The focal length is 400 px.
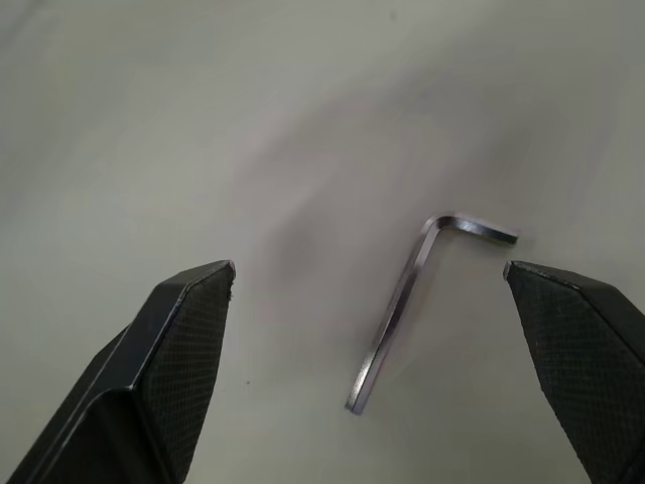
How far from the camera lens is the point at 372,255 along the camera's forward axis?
0.13m

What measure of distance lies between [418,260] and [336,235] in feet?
0.09

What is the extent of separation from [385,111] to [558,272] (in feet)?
0.27

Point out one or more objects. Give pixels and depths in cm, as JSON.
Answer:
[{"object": "loose hex key", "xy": [394, 307], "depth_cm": 12.4}]

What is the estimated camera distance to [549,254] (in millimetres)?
114

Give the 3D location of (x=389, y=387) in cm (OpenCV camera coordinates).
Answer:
(2.1, 4.3, 11.6)

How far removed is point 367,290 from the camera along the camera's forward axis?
0.417 feet

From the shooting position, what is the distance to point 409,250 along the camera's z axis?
12.7 cm

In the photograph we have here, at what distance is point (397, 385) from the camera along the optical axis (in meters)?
0.12

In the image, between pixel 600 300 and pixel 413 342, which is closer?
pixel 600 300

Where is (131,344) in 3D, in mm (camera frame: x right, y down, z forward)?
(-30, 16, 63)

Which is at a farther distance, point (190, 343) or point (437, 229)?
point (437, 229)

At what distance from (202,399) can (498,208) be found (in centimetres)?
9.9

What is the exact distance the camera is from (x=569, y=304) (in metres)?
0.08

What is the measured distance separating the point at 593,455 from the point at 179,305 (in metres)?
0.08

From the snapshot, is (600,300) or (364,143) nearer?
(600,300)

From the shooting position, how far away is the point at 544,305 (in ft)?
0.28

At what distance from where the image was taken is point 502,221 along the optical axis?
12.1 cm
